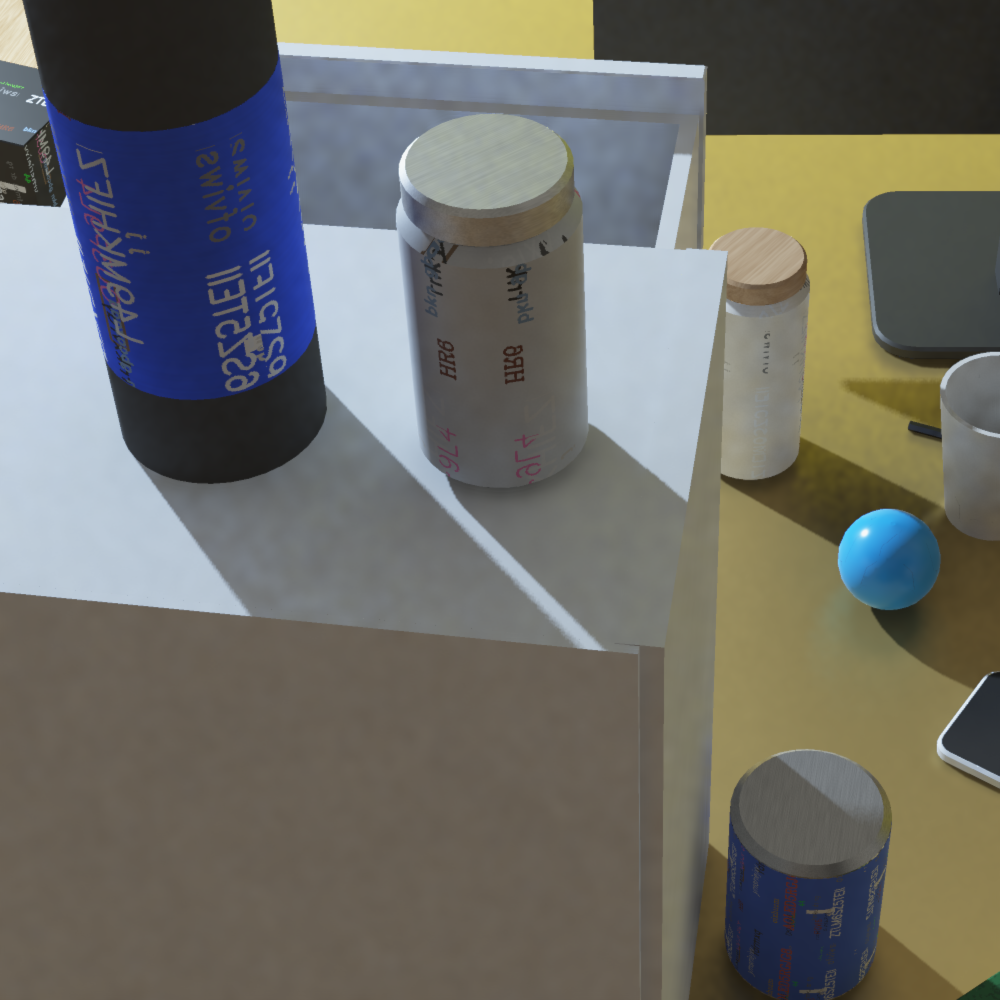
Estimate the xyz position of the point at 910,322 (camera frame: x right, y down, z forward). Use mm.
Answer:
(264, -114, 1392)

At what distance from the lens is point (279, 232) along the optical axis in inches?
28.19

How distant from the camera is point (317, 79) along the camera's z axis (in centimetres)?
100.7

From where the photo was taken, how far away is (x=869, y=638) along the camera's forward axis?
3.979 feet

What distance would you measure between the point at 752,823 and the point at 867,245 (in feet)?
1.895

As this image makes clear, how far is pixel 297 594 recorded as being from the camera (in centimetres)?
72.9

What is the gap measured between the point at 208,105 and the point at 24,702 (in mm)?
239

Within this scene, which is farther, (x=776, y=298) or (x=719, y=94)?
(x=719, y=94)

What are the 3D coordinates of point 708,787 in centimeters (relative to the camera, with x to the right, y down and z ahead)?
(10.2, 14.1, 106.4)

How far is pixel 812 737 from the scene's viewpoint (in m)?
1.164

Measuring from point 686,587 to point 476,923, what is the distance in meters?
0.157

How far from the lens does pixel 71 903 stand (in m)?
0.865

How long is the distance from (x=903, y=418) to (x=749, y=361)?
0.154 metres

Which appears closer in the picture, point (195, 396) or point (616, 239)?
point (195, 396)

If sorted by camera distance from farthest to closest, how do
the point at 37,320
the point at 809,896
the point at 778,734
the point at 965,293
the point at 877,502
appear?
1. the point at 965,293
2. the point at 877,502
3. the point at 778,734
4. the point at 809,896
5. the point at 37,320

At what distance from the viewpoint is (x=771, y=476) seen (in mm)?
1301

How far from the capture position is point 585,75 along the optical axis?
38.57 inches
